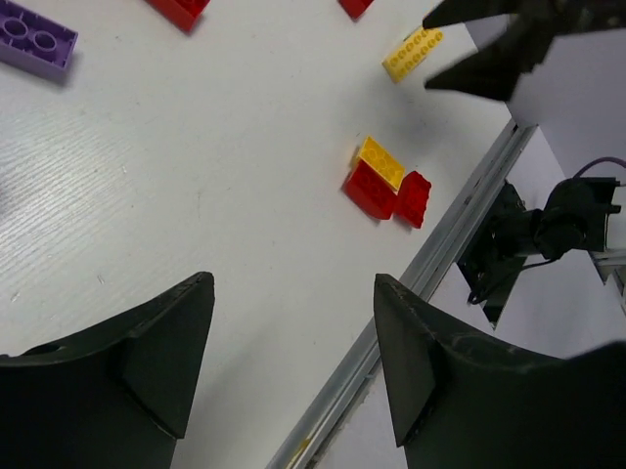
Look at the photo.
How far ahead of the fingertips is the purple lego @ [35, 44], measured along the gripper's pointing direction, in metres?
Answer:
0.173 m.
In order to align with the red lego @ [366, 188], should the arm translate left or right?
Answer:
Right.
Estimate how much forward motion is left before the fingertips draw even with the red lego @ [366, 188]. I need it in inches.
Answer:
8.5 in.
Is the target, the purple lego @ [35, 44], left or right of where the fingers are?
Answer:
Left.
